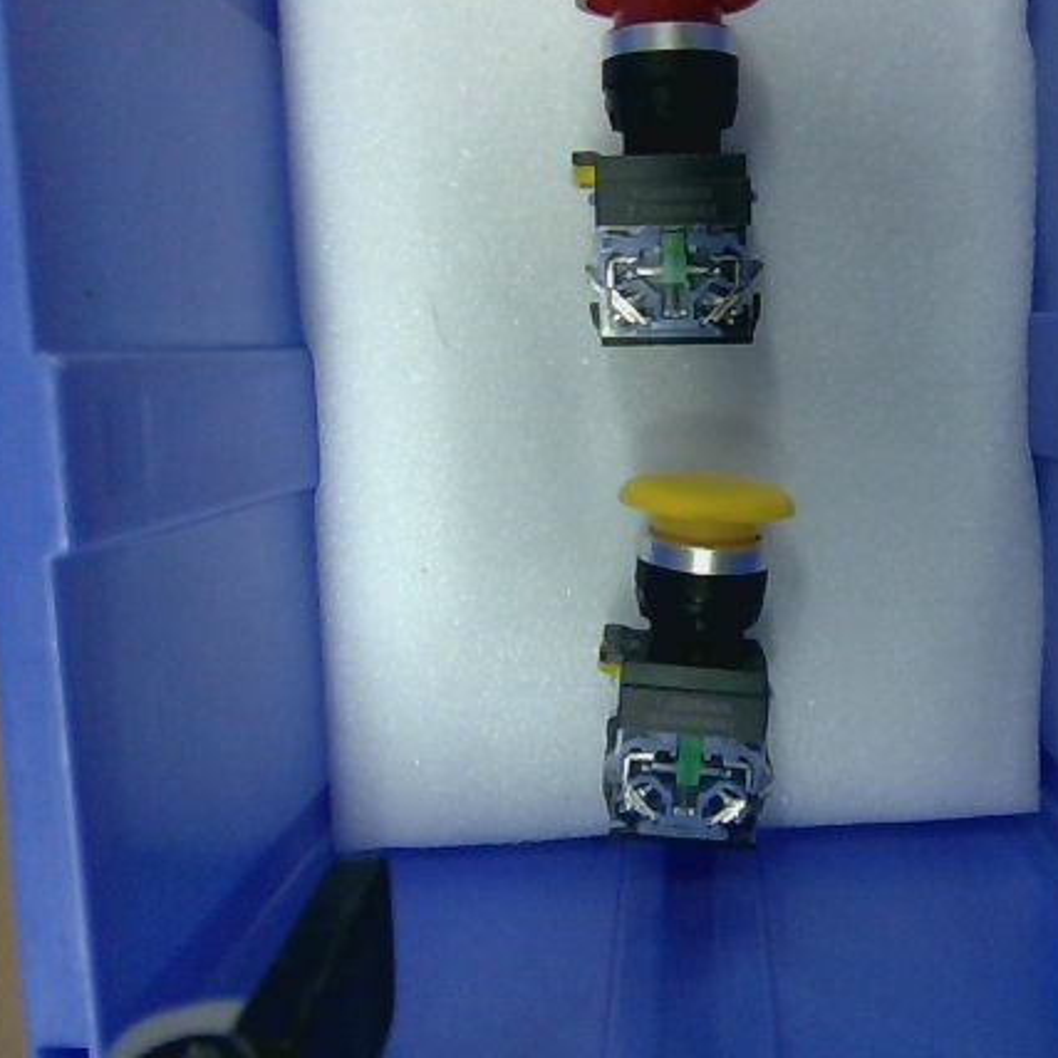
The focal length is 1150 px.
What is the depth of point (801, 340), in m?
0.270
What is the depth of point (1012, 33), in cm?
26.1
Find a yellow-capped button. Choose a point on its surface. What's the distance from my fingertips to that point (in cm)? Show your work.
Where the fingertips would meet: pixel (752, 880), depth ~ 16.0 cm
Yellow-capped button: pixel (692, 506), depth ~ 24.6 cm
Forward = object depth - fingertip depth = 24.6 - 16.0 = 8.6 cm
Right of the fingertips ~ -0.6 cm
Down from the fingertips ~ -4.9 cm
Total distance = sqrt(forward**2 + right**2 + down**2) = sqrt(8.6**2 + (-0.6)**2 + (-4.9)**2) = 9.9 cm
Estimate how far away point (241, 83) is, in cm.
24.4
